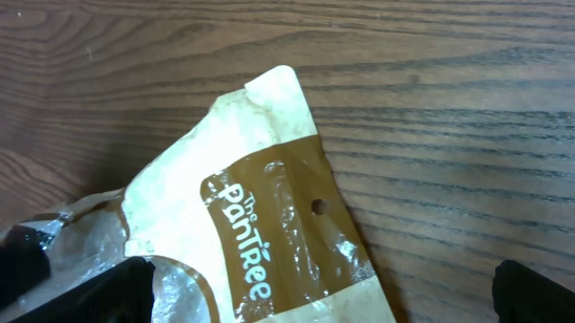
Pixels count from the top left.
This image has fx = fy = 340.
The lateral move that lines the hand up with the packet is 5 cm left.
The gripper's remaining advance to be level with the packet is 6 cm.
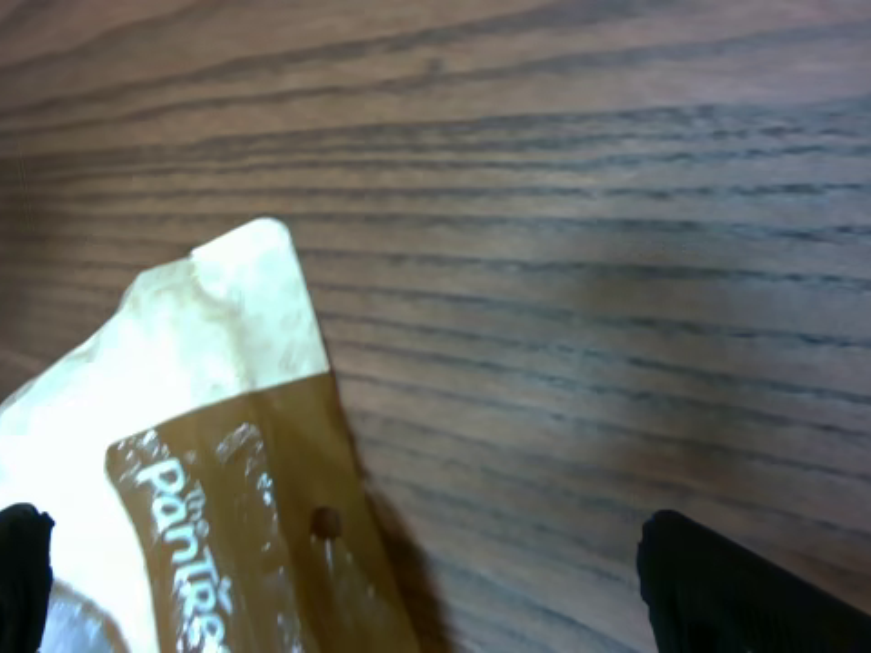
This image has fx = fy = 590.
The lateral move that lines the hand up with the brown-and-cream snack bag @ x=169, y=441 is 5 cm left.
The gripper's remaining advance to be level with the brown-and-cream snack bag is 4 cm.
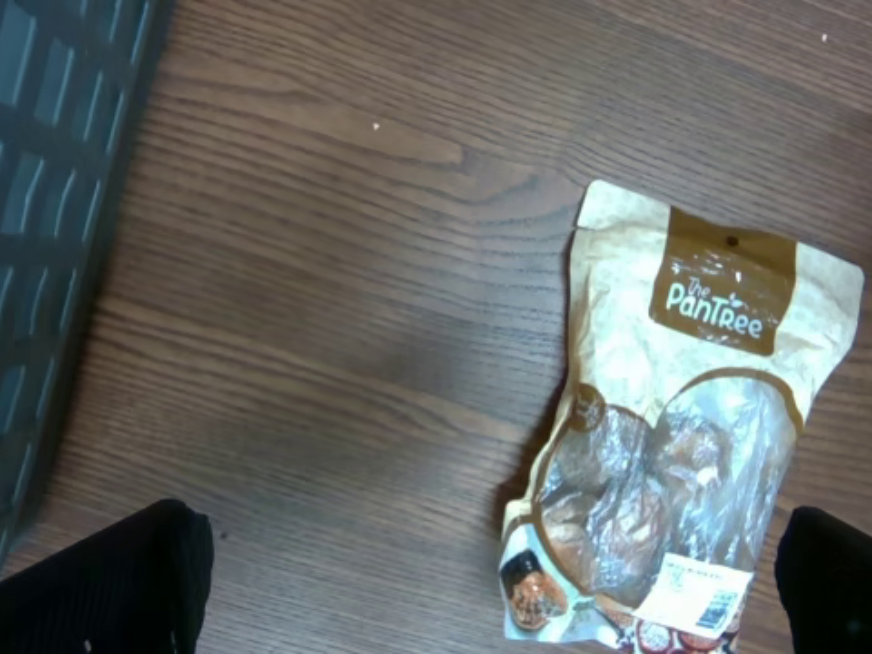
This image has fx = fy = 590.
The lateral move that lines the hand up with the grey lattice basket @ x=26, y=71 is 13 cm left.
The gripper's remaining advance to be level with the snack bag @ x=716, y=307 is 19 cm.
